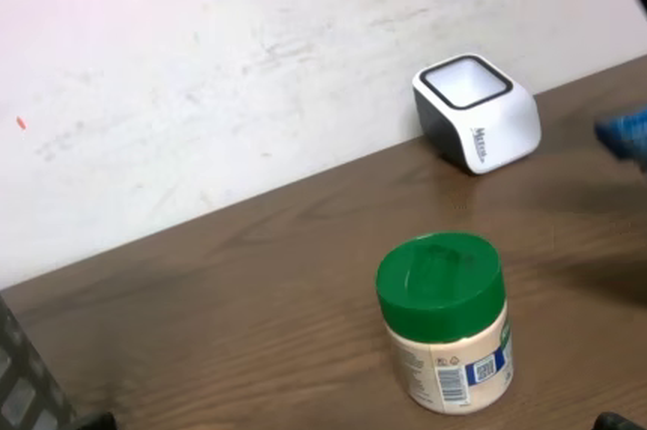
Input: If the wrist turned the camera away from the jar, would it be turning left or right?
Output: left
Input: Is the barcode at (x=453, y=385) more or less of a hazard to an arm working on the left side of the view than to one on the right?
Output: less
